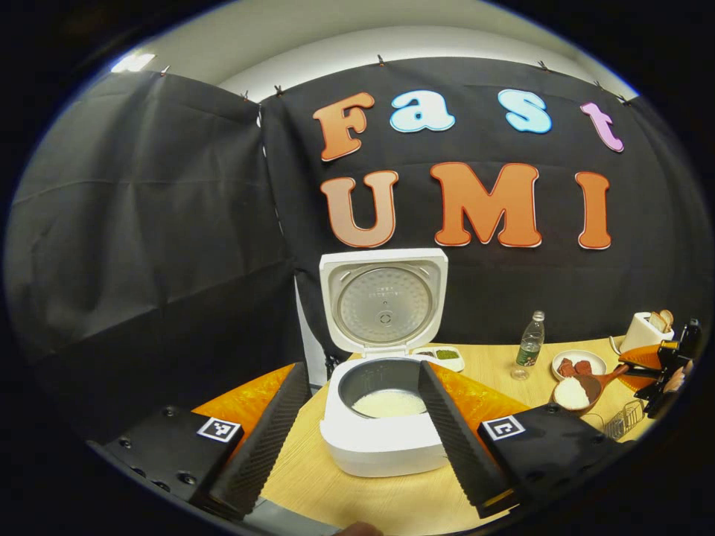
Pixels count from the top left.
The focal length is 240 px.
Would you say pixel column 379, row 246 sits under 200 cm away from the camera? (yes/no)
yes
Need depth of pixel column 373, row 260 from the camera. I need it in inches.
16.8
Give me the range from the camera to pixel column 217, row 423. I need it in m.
0.060
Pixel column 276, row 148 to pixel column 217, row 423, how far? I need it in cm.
126.1
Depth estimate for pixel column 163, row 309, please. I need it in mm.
464
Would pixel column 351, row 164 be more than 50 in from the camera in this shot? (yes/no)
no
